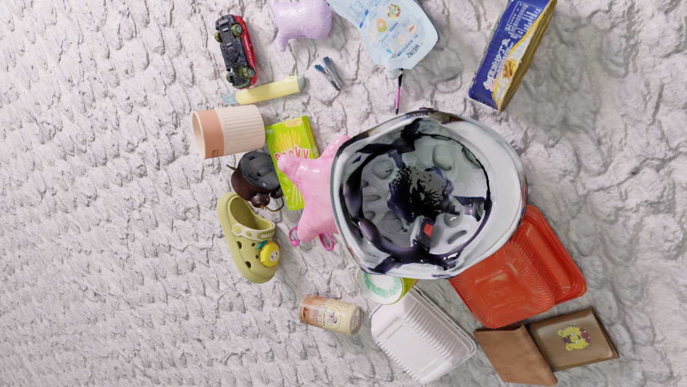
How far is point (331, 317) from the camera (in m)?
0.91
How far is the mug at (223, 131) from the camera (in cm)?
86.0
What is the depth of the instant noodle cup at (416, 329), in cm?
86.7
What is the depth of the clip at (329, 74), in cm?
77.5
